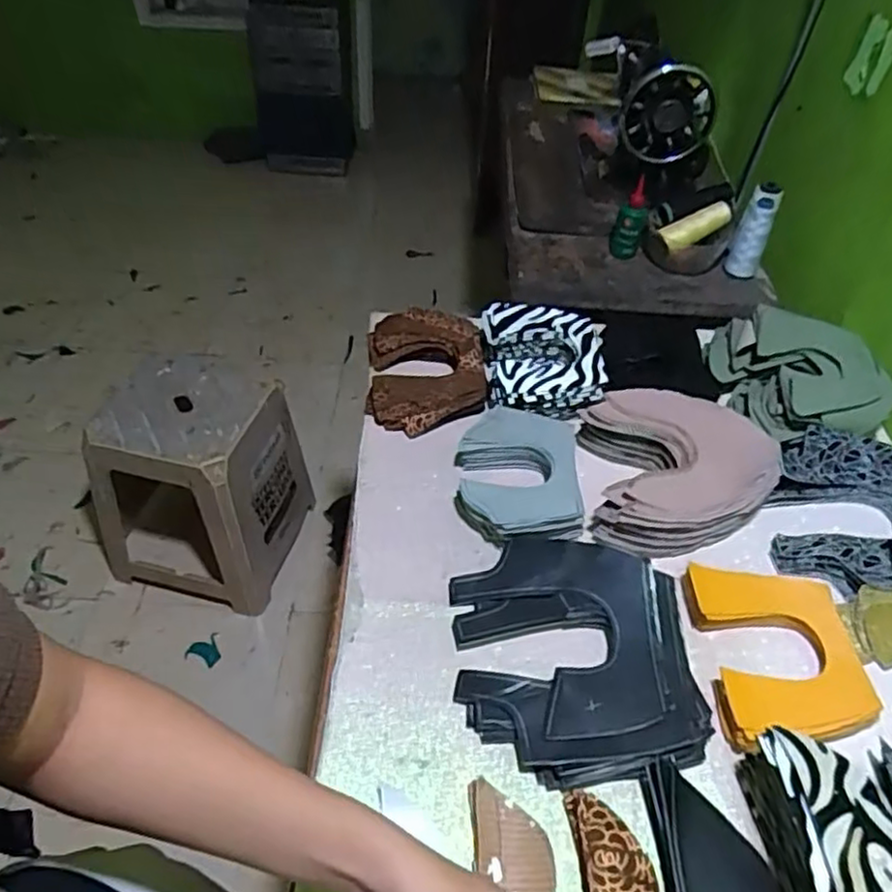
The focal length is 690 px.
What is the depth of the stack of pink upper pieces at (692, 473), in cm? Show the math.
Edge pixels: (579, 445), (780, 446)
Real size ≈ 20.6 cm
Apparent size = √((780 − 579)² + (446 − 445)²) = 201 px
Distance from the camera = focal length × real size / apparent size = 690 × 20.6 / 201 = 70.7 cm
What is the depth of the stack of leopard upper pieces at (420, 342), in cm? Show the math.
Edge pixels: (416, 308), (416, 437)
Real size ≈ 15.4 cm
Apparent size = 437 − 308 = 129 px
Distance from the camera = focal length × real size / apparent size = 690 × 15.4 / 129 = 82.4 cm
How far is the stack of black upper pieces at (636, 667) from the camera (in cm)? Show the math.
Edge pixels: (456, 703), (708, 704)
Real size ≈ 21.1 cm
Apparent size = √((708 − 456)² + (704 − 703)²) = 252 px
Distance from the camera = focal length × real size / apparent size = 690 × 21.1 / 252 = 57.8 cm
